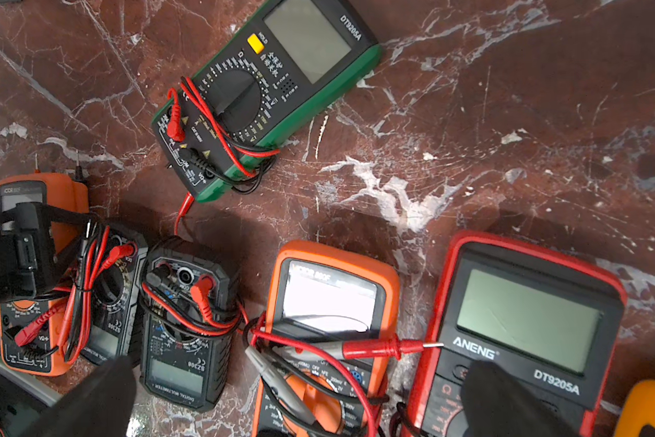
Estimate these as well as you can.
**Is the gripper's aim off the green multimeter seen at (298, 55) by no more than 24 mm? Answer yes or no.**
No.

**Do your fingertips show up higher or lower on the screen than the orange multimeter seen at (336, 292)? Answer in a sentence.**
In the picture, the fingertips appear lower than the orange multimeter seen at (336, 292).

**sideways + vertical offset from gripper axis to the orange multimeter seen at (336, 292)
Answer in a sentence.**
It's 25 mm to the right and 73 mm down in the gripper's frame.

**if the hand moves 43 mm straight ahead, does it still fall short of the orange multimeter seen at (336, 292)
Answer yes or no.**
Yes.

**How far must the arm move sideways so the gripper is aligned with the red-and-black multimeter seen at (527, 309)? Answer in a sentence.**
To line the gripper up with the red-and-black multimeter seen at (527, 309), it needs to move 127 mm to the right.

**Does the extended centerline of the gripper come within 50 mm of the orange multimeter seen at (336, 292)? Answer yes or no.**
No.

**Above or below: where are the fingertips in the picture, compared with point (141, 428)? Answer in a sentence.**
The fingertips appear above point (141, 428) in the picture.

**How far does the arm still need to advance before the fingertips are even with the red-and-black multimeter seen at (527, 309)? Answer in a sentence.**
Counting only the direction the gripper points, the red-and-black multimeter seen at (527, 309) is ahead of the jaw tips by 80 mm.

